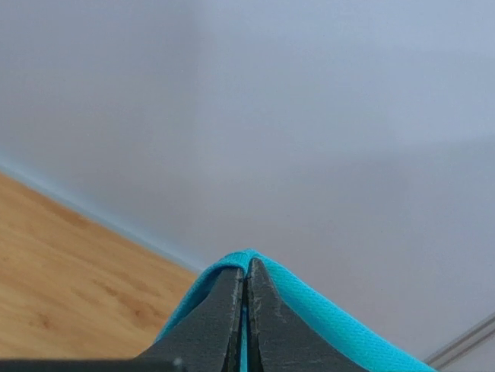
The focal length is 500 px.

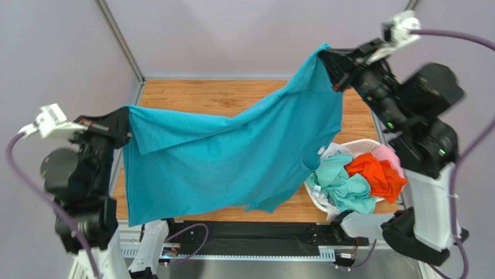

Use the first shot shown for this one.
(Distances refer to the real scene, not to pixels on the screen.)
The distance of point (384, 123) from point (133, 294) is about 51.1 cm.
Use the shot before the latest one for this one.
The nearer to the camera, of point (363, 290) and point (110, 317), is point (110, 317).
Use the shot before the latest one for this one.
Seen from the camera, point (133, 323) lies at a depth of 79.2 cm.
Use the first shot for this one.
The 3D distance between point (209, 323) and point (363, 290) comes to 100.2 cm.
